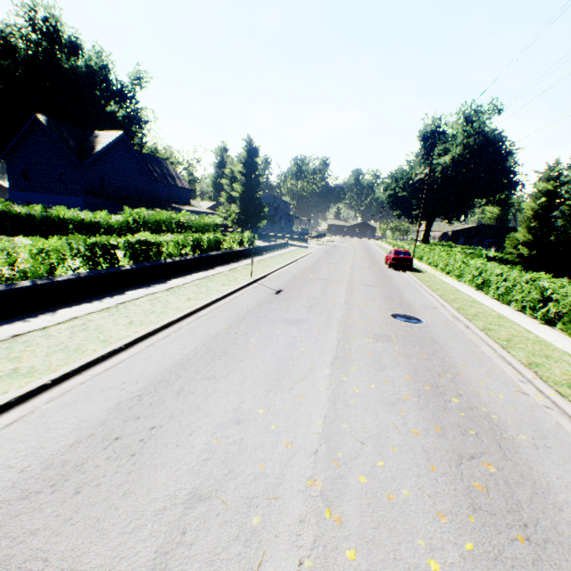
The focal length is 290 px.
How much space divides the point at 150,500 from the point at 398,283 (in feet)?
56.3

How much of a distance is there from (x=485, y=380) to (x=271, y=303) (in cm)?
668

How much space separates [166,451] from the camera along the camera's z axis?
3.61 metres

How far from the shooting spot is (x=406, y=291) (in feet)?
50.8

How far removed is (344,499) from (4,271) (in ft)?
48.1

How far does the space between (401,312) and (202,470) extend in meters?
9.56

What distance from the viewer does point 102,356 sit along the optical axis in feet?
18.4

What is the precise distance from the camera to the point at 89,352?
5613 mm

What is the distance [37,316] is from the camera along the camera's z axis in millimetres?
7129

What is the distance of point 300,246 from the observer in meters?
38.4

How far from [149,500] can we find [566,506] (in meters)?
4.81

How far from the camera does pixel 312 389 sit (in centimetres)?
530

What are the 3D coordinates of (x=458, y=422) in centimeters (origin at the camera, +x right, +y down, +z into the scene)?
(288, 228, 476)

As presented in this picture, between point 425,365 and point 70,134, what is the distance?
40.4 m

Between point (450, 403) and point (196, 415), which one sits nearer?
point (196, 415)

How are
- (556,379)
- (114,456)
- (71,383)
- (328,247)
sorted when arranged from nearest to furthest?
(114,456), (71,383), (556,379), (328,247)

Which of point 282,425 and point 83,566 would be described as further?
point 282,425

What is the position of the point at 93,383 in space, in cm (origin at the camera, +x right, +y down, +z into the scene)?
(-328, 167, 487)

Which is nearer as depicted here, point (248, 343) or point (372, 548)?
point (372, 548)

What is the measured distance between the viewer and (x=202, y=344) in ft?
22.0

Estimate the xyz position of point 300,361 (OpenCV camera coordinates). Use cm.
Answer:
(33, 169, 632)

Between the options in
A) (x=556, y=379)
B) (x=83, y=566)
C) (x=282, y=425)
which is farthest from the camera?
(x=556, y=379)

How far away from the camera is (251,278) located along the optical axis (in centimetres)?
1415
